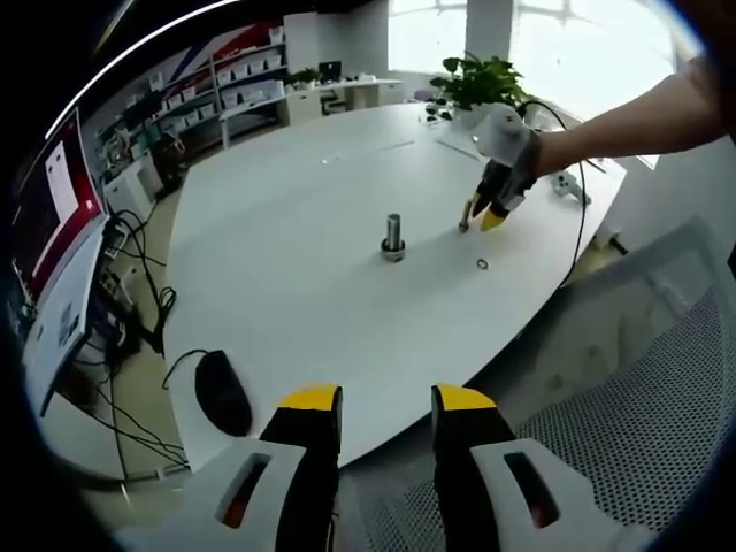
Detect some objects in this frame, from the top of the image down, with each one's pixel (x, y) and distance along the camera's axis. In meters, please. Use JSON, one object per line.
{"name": "green potted plant", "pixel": [305, 78], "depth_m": 2.271}
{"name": "white desk", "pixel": [366, 93], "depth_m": 2.685}
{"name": "metal bolt", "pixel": [393, 238], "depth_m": 0.330}
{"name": "white desk", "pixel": [326, 248], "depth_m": 0.375}
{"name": "metal nut", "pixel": [390, 255], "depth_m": 0.344}
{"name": "black computer mouse", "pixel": [220, 393], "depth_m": 0.211}

